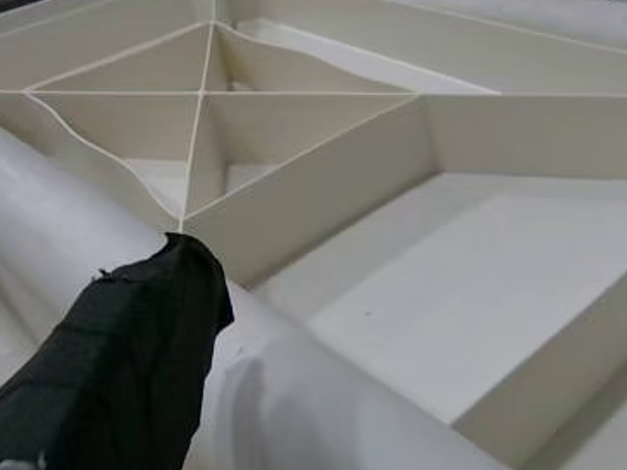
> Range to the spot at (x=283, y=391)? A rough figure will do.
About 12 cm
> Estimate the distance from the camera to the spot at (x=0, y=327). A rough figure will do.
About 22 cm
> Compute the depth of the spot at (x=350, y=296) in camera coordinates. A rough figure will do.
About 20 cm
